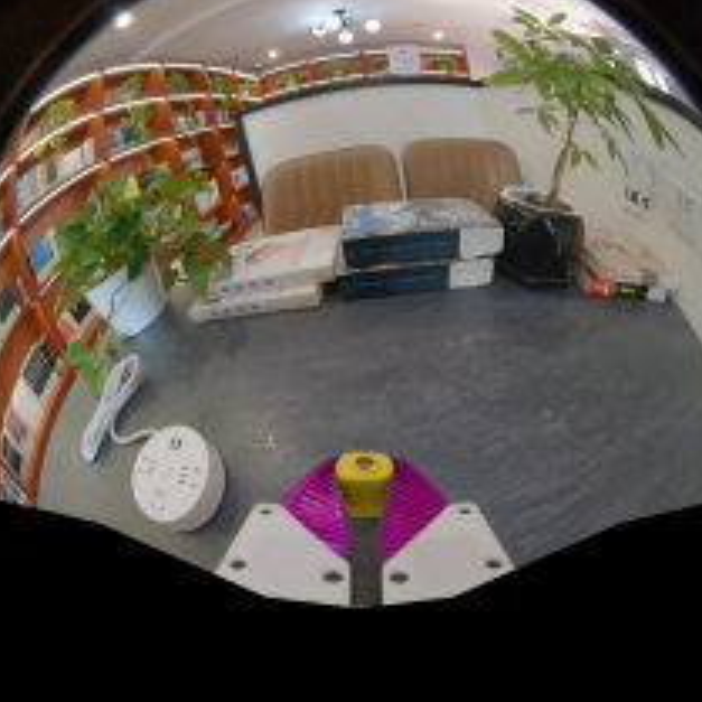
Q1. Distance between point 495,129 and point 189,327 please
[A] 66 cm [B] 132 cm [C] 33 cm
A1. B

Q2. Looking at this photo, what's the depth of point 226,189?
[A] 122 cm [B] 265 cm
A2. B

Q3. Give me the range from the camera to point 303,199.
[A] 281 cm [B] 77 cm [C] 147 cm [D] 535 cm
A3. B

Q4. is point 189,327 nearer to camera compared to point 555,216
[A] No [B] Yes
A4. A

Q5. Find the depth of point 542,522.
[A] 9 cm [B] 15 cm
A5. B

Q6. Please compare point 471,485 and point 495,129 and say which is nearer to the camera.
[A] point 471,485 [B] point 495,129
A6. A

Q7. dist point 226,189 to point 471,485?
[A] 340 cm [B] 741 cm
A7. A

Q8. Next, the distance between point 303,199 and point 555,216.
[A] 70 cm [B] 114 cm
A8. A

